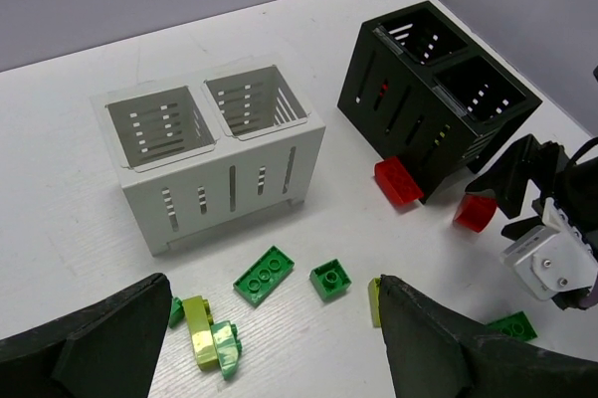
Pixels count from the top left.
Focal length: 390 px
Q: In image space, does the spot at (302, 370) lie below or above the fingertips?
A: Below
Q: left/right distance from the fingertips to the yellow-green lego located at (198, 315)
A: Left by 0.079 m
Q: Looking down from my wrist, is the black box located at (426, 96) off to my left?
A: Nope
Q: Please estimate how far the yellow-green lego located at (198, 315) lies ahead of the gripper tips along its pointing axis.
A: 0.096 m
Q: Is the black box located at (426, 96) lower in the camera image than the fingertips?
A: Nope
